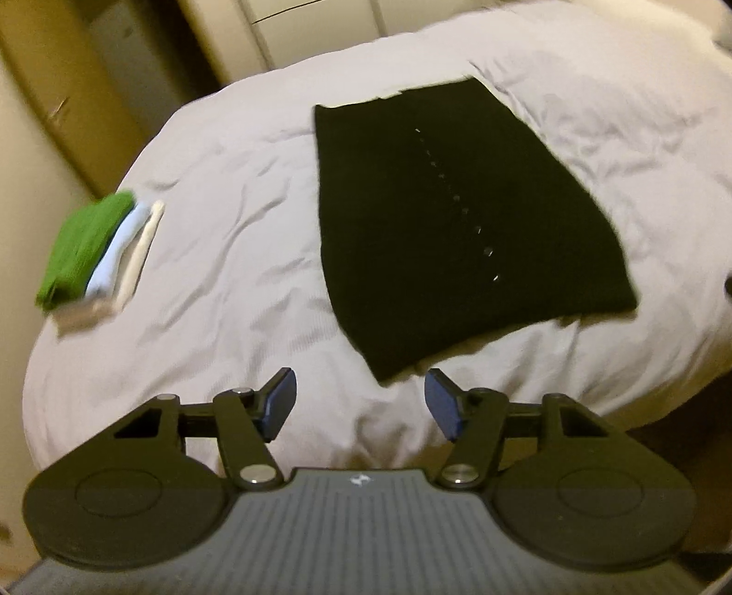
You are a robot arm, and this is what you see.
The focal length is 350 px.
Please tell me the depth of the spot at (152, 164) as seen from the camera.
[1] 1.313 meters
[2] 0.896 meters
[3] 0.611 meters
[4] 1.924 meters
2

Depth comparison between the pale duvet at (218, 282) and the black knitted garment at (450, 227): which is farther?
[1] the pale duvet
[2] the black knitted garment
1

Ranking the spot at (529, 387) and the spot at (363, 330) by distance from the camera, which comes out farther?
[1] the spot at (529, 387)
[2] the spot at (363, 330)
2

how far away is the spot at (609, 267) from the camera in this shot
[1] 0.333 meters
[2] 0.202 meters
1

I'd like the distance from the camera to the spot at (246, 50).
[1] 1.806 meters
[2] 2.752 meters
1

Tell me how far it is between the pale duvet at (218, 282) and the black knitted garment at (450, 227).
[1] 1.161 meters
[2] 0.346 meters
[3] 0.189 meters
[4] 0.634 meters
2

Which sits closer to the camera, the spot at (277, 279) or the spot at (408, 25), in this frame?
[1] the spot at (408, 25)
[2] the spot at (277, 279)
2

